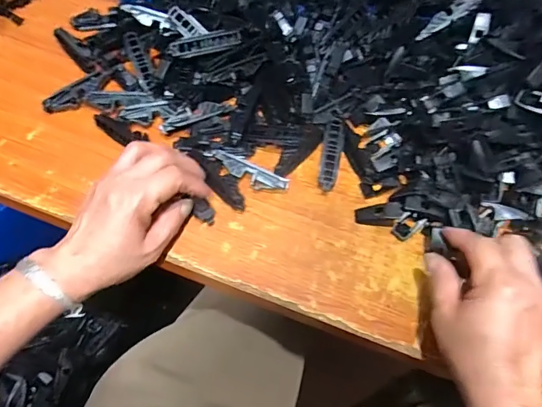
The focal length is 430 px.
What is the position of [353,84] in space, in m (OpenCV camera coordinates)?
(0.095, -0.137, 0.499)

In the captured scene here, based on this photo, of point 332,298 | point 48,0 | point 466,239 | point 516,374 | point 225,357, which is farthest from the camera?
point 48,0

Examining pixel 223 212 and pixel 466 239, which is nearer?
pixel 466 239

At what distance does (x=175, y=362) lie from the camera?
408 millimetres

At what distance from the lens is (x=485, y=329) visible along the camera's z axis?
0.968 ft

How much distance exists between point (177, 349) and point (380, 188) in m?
0.258

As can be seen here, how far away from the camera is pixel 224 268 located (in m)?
0.379

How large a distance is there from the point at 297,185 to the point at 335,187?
3.9 cm

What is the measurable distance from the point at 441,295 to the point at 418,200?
106 millimetres

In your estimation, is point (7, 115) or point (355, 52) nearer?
point (7, 115)

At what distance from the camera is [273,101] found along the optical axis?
45.3cm

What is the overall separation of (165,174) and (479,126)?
0.309m

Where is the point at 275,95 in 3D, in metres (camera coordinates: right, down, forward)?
(0.004, -0.115, 0.453)

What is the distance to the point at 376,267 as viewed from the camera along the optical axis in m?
0.396

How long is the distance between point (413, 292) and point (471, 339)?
3.48 inches

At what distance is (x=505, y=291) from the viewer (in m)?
0.298

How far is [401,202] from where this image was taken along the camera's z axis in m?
0.412

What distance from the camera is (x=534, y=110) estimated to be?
1.412 ft

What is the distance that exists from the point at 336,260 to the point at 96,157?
0.274 m

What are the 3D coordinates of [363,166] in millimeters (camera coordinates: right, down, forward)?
(94, -37, 441)

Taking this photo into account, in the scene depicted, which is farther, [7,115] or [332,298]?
[7,115]

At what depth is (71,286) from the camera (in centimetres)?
31.8

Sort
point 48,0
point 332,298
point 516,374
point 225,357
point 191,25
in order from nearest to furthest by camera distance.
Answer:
1. point 516,374
2. point 332,298
3. point 225,357
4. point 191,25
5. point 48,0
